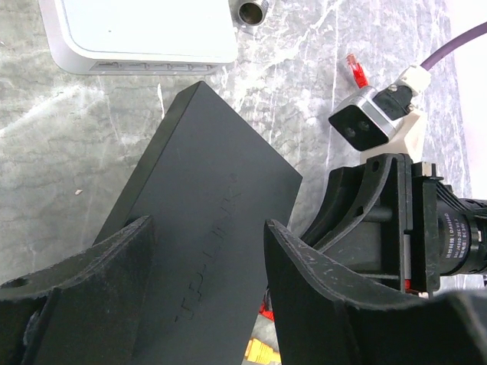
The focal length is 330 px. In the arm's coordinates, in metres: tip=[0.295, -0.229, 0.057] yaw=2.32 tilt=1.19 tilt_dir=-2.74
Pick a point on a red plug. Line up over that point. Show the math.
Red plug: pixel (357, 70)
Spot straight below the gripper: (182, 225)
Gap right in the picture ≈ 0.195 m
Gap up in the picture ≈ 0.155 m
Picture right, in the arm's axes = (cos(yaw), sin(yaw)) = (cos(2.32), sin(2.32)) = (-0.681, 0.732)
Picture up, in the arm's axes = (-sin(yaw), cos(yaw)) = (-0.732, -0.681)
Move = gap right × picture right + gap up × picture up = 0.195 × (-0.681, 0.732) + 0.155 × (-0.732, -0.681) = (-0.246, 0.037) m
Target = tip + move = (0.295, -0.229) + (-0.246, 0.037) = (0.049, -0.192) m
Length of the move = √((-0.246)² + 0.037²) = 0.249 m
Lined up already (within 0.02 m)? 0.249 ≥ 0.02, so no
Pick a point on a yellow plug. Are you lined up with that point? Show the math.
Yellow plug: pixel (256, 347)
Spot straight below the gripper: (182, 225)
Gap right in the picture ≈ 0.063 m
Gap up in the picture ≈ -0.071 m
Picture right, in the arm's axes = (cos(yaw), sin(yaw)) = (cos(2.32), sin(2.32)) = (-0.681, 0.732)
Picture up, in the arm's axes = (-sin(yaw), cos(yaw)) = (-0.732, -0.681)
Move = gap right × picture right + gap up × picture up = 0.063 × (-0.681, 0.732) + (-0.071) × (-0.732, -0.681) = (0.009, 0.094) m
Target = tip + move = (0.295, -0.229) + (0.009, 0.094) = (0.304, -0.135) m
Length of the move = √(0.009² + 0.094²) = 0.094 m
Lined up (within 0.02 m)? 0.094 ≥ 0.02, so no
